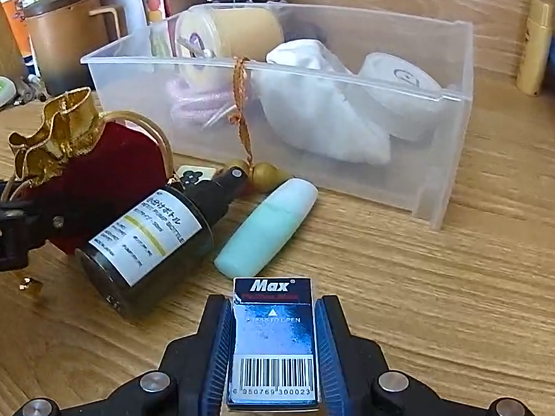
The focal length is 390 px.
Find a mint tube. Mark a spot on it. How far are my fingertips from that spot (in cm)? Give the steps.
Where the fingertips would meet: at (272, 319), depth: about 12.9 cm
Mint tube: at (266, 227), depth: about 19.0 cm
Ahead = object depth - fingertip depth = 19.0 - 12.9 = 6.1 cm
Right of the fingertips: about -0.2 cm
Down from the fingertips: about -2.9 cm
Straight-line distance = sqrt(ahead^2 + right^2 + down^2) = sqrt(6.1^2 + (-0.2)^2 + (-2.9)^2) = 6.8 cm
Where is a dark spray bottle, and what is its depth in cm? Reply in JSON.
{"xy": [156, 245], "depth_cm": 15.1}
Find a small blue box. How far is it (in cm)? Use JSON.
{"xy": [274, 343], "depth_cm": 11.1}
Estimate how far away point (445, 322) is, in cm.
15.4
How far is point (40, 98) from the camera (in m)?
0.388
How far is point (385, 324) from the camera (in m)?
0.158
